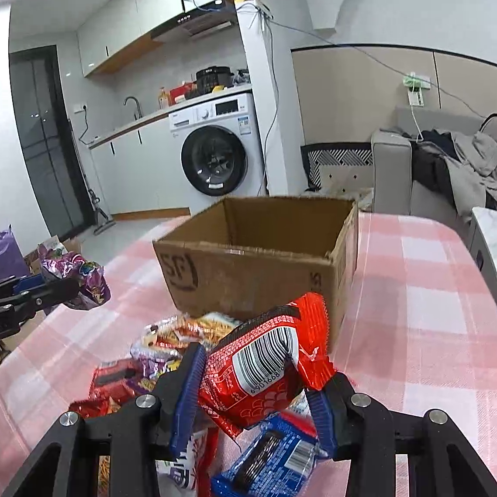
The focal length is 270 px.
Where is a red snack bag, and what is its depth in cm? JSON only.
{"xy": [264, 362], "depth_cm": 9.8}
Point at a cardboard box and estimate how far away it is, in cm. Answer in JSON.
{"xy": [243, 257], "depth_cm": 25.8}
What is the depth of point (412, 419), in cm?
6.6
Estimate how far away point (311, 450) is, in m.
0.174
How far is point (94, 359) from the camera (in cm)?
33.9
